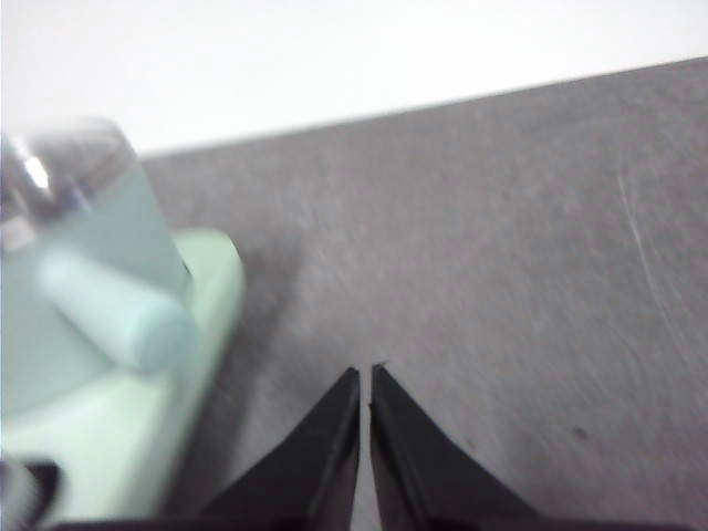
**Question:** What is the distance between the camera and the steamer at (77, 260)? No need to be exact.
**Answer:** 9 in

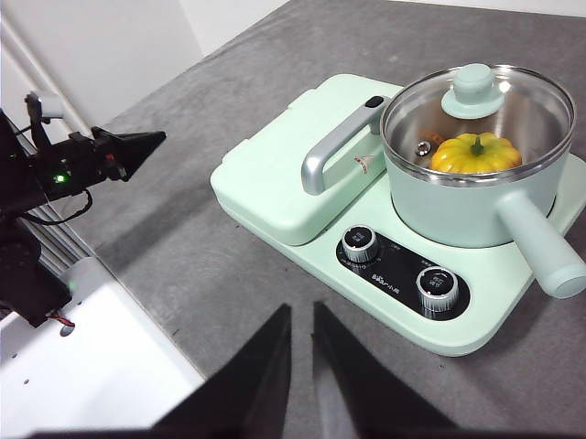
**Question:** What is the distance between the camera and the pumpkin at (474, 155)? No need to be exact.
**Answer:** 15 in

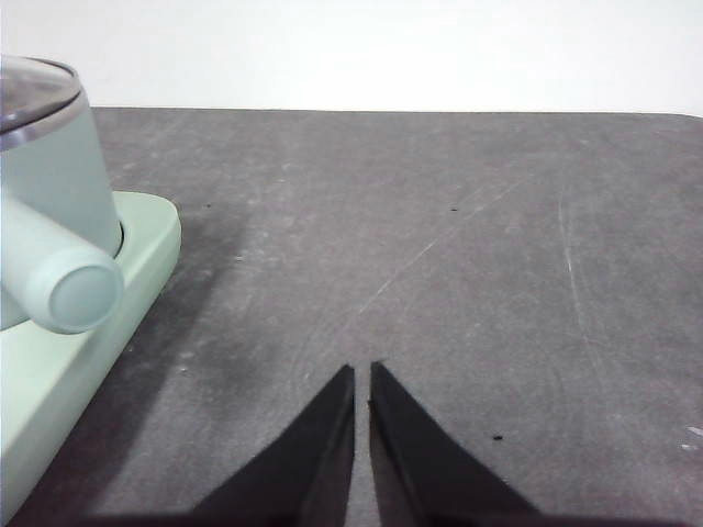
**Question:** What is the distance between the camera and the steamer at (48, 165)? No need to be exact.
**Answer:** 9 in

